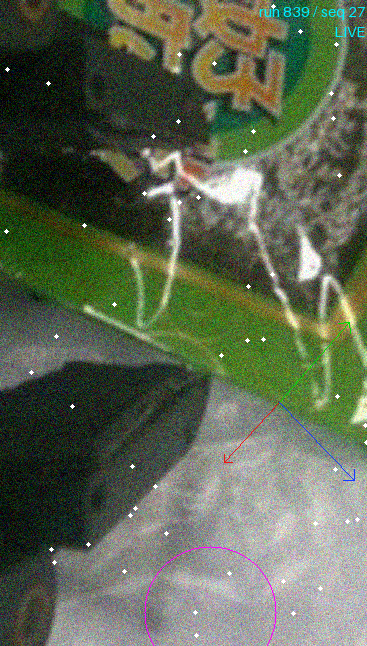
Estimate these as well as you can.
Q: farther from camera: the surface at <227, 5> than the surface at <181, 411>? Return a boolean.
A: true
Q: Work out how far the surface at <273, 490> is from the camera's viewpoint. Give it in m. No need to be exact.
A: 0.13 m
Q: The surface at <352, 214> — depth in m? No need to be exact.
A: 0.11 m
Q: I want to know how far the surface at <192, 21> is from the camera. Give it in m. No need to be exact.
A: 0.11 m
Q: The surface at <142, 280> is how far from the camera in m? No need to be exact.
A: 0.11 m
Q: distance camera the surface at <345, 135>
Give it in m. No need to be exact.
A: 0.12 m
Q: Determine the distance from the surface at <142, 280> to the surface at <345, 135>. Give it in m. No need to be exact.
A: 0.04 m
